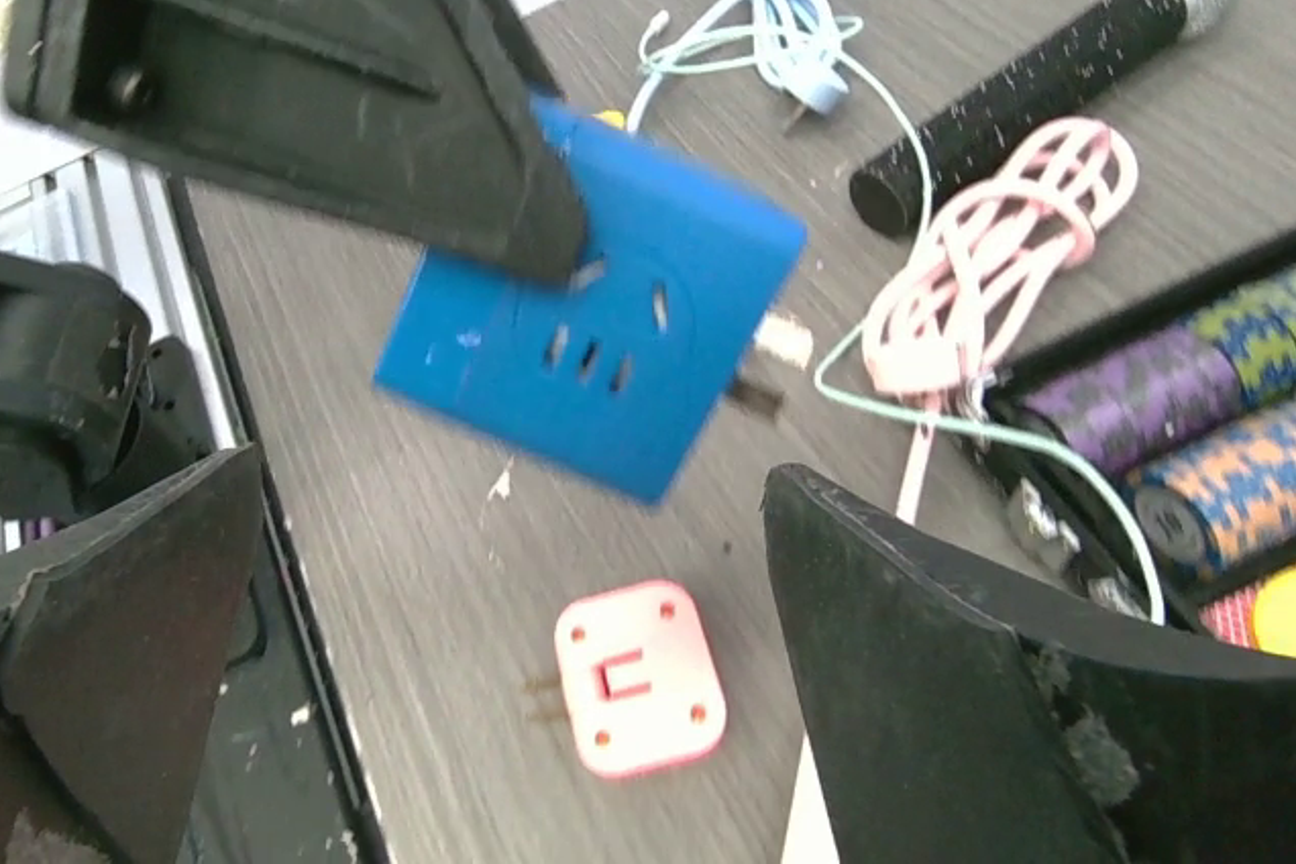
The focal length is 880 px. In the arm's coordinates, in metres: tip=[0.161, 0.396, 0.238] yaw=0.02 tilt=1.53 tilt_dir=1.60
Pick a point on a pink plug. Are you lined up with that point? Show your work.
Pink plug: at (644, 699)
Where the gripper would land, going straight down: (649, 771)
Error right in the image ~ 0.000 m
Error up in the image ~ 0.024 m
Image right, in the arm's axes = (cos(yaw), sin(yaw)) = (cos(0.02), sin(0.02)) = (1.000, 0.020)
Image up, in the arm's axes = (-sin(yaw), cos(yaw)) = (-0.020, 1.000)
Move = error right * image right + error up * image up = 0.000 * (1.000, 0.020) + 0.024 * (-0.020, 1.000) = (0.000, 0.024) m
Target = tip + move = (0.161, 0.396) + (0.000, 0.024) = (0.161, 0.420) m
Distance to move = sqrt(0.000**2 + 0.024**2) = 0.024 m
Lined up (within 0.02 m)? 0.024 >= 0.02, so no
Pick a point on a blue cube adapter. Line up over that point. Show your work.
Blue cube adapter: at (583, 369)
Where the gripper would land, going straight down: (649, 771)
Error right in the image ~ 0.014 m (as if seen from straight overhead; perspective puts the point's pixel left of the landing spot)
Error up in the image ~ 0.019 m
Image right, in the arm's axes = (cos(yaw), sin(yaw)) = (cos(0.02), sin(0.02)) = (1.000, 0.020)
Image up, in the arm's axes = (-sin(yaw), cos(yaw)) = (-0.020, 1.000)
Move = error right * image right + error up * image up = 0.014 * (1.000, 0.020) + 0.019 * (-0.020, 1.000) = (0.014, 0.019) m
Target = tip + move = (0.161, 0.396) + (0.014, 0.019) = (0.175, 0.415) m
Distance to move = sqrt(0.014**2 + 0.019**2) = 0.024 m
Lined up before moving (within 0.02 m)? 0.024 >= 0.02, so no
